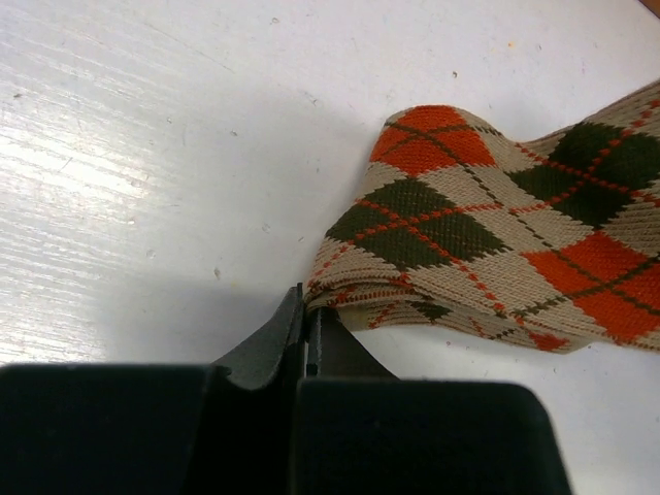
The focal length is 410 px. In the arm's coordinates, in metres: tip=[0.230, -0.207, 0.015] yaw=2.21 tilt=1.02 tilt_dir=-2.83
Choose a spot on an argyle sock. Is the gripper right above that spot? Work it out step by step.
Argyle sock: at (477, 232)
Where the gripper would land: (312, 298)
Offset right in the image ≈ 0.040 m
Offset up in the image ≈ 0.022 m
Image right, in the arm's axes = (cos(yaw), sin(yaw)) = (cos(2.21), sin(2.21)) = (-0.597, 0.803)
Image up, in the arm's axes = (-sin(yaw), cos(yaw)) = (-0.803, -0.597)
Move = offset right · image right + offset up · image up = 0.040 · (-0.597, 0.803) + 0.022 · (-0.803, -0.597) = (-0.042, 0.019) m
Goal = tip + move = (0.230, -0.207) + (-0.042, 0.019) = (0.188, -0.188) m
Length of the move = √((-0.042)² + 0.019²) = 0.046 m
Lined up (within 0.02 m)? 0.046 ≥ 0.02, so no
